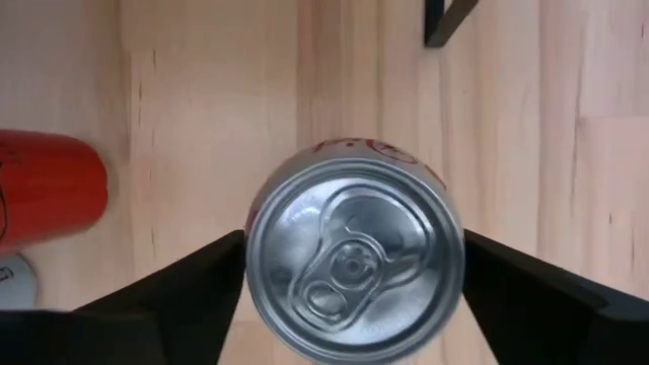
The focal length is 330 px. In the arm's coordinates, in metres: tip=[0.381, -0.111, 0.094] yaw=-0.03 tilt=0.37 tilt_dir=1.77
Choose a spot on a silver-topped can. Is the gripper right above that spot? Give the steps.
Silver-topped can: pixel (353, 269)
Spot straight below the gripper: (352, 240)
Gap right in the picture: about 0.000 m
Gap up in the picture: about -0.004 m
Picture right, in the arm's axes = (cos(yaw), sin(yaw)) = (cos(-0.03), sin(-0.03)) = (1.000, -0.030)
Picture up, in the arm's axes = (-sin(yaw), cos(yaw)) = (0.030, 1.000)
Move = gap right * picture right + gap up * picture up = 0.000 * (1.000, -0.030) + (-0.004) * (0.030, 1.000) = (0.000, -0.004) m
Goal = tip + move = (0.381, -0.111) + (0.000, -0.004) = (0.381, -0.115) m
Distance to move = sqrt(0.000^2 + (-0.004)^2) = 0.004 m
Lined up (within 0.02 m)? 0.004 < 0.02, so yes
